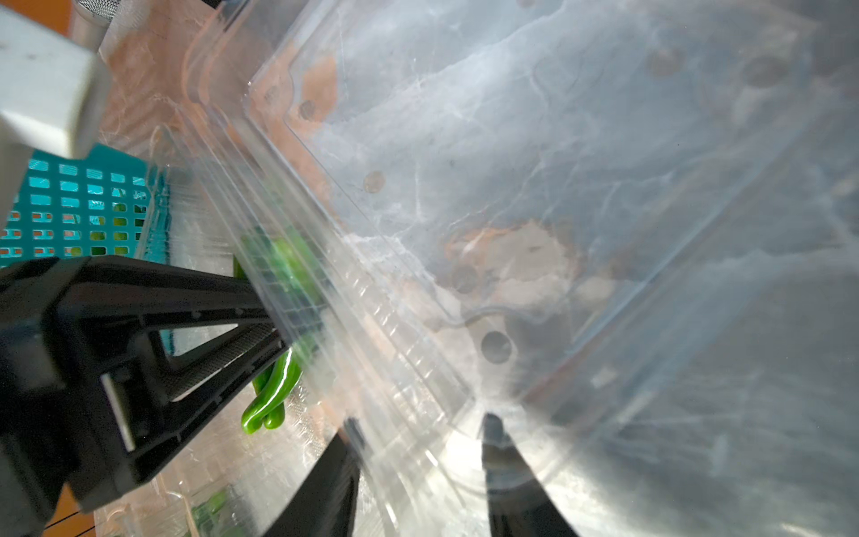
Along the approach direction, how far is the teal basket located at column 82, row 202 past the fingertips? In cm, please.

Roughly 15.2 cm ahead of the tips.

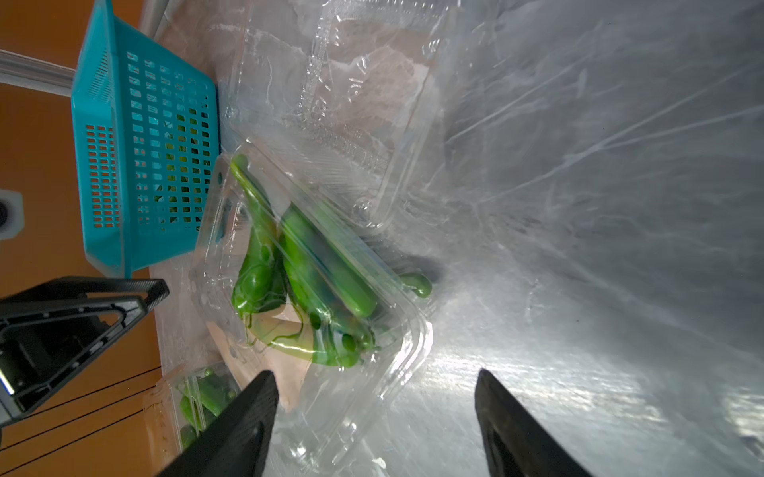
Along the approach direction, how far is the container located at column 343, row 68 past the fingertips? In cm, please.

Roughly 17.6 cm ahead of the tips.

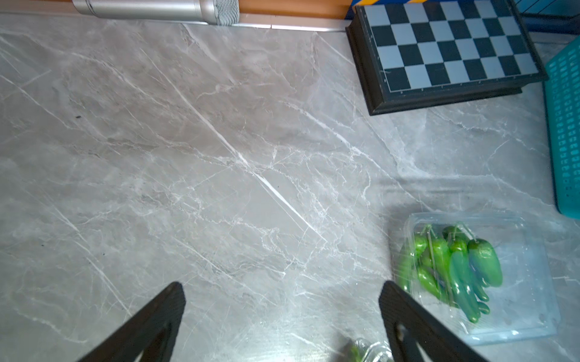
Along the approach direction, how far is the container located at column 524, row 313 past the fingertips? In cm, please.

Roughly 12.1 cm ahead of the tips.

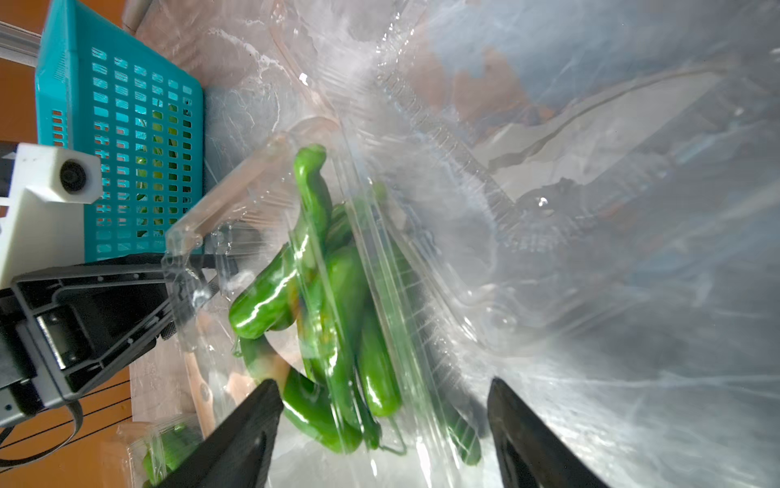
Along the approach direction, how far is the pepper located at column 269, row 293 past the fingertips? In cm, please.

Roughly 4.7 cm ahead of the tips.

